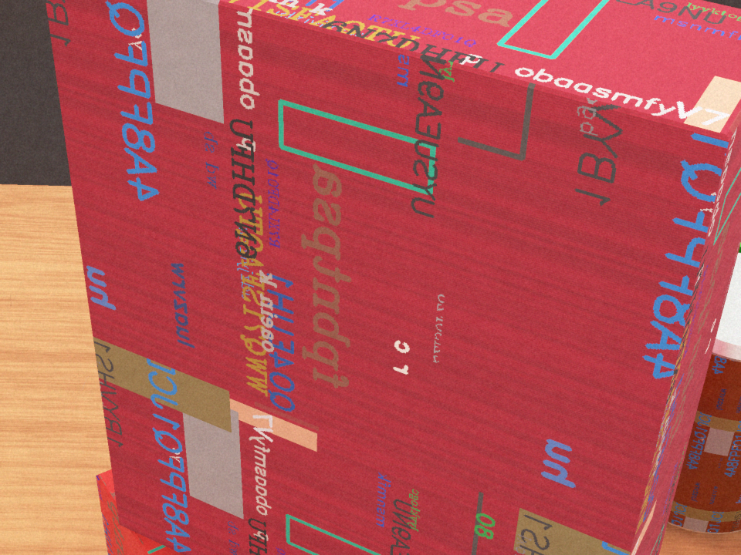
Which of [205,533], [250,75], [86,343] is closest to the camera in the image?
[250,75]

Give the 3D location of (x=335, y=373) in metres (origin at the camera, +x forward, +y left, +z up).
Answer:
(0.328, 0.009, -0.026)

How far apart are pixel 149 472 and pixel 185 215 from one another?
0.111 metres

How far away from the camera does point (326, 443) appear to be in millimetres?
345

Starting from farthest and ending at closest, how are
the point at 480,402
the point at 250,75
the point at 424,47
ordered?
the point at 480,402 > the point at 250,75 > the point at 424,47

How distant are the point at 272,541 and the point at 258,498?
18 mm

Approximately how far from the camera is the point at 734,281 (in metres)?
0.522

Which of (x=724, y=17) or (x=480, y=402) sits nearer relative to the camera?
(x=724, y=17)

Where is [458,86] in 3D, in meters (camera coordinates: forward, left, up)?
(0.260, -0.019, 0.041)

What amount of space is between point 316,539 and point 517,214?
0.482ft

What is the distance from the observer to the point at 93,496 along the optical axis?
560 millimetres

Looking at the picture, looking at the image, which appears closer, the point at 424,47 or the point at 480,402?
the point at 424,47

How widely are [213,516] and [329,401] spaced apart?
0.081m

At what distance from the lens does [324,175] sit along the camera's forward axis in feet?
0.957

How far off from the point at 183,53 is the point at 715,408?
0.303 meters

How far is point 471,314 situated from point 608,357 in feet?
0.113

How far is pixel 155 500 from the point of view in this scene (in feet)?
1.324

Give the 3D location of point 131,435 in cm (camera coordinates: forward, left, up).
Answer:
(39.0, 7.6, -5.0)

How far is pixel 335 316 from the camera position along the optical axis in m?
0.316

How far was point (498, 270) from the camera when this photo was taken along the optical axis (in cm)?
28.2

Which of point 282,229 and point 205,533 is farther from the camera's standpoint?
point 205,533

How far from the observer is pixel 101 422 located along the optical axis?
59.9 centimetres

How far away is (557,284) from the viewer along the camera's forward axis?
27.6 centimetres
